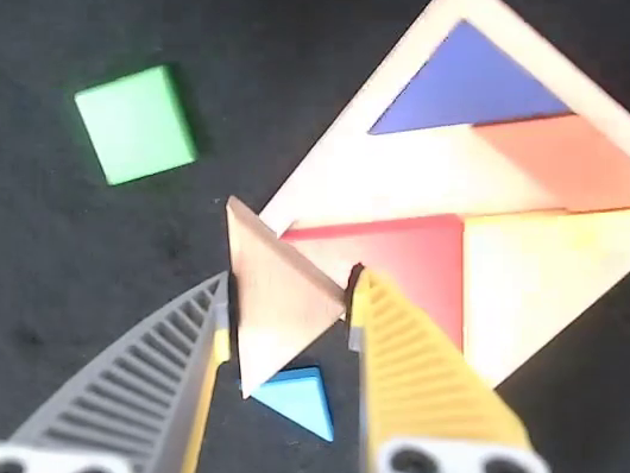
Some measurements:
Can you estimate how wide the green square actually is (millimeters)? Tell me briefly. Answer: The green square: about 36 millimeters.
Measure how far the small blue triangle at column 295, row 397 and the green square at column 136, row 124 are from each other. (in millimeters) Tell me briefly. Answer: ~130 millimeters
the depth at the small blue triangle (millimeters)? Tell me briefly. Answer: 229 millimeters or so.
